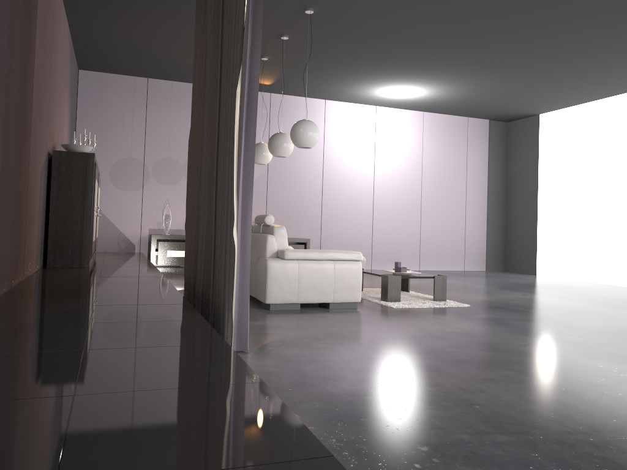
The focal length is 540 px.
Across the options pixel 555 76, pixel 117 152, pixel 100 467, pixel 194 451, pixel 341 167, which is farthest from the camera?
pixel 341 167

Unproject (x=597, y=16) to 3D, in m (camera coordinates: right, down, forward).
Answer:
(2.91, -1.96, 5.55)

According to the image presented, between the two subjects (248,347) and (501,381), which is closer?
(501,381)

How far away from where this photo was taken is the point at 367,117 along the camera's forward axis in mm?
9832

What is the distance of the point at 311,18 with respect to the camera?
5842 millimetres

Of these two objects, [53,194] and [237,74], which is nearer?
[237,74]

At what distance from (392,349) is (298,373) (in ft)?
2.76

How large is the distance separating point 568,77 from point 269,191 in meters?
4.87

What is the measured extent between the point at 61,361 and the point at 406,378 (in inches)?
65.9

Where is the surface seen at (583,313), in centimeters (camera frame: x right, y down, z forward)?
(264, 102, 530)

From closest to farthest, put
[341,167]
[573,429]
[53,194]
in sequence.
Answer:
[573,429]
[53,194]
[341,167]

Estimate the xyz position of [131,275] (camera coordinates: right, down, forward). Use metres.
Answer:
(-1.49, 0.55, 4.44)

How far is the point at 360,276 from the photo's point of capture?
5070 mm

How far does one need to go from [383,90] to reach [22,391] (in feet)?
26.2

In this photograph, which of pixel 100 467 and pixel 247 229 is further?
pixel 247 229

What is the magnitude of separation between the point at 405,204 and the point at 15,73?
25.3 ft

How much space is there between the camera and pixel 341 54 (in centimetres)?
705

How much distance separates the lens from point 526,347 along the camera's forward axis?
3.60m

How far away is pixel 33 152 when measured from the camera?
4101mm

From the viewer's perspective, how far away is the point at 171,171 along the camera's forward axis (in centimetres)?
861

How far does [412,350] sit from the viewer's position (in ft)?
11.1

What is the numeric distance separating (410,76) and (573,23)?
8.35 ft

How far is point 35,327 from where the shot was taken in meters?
2.22
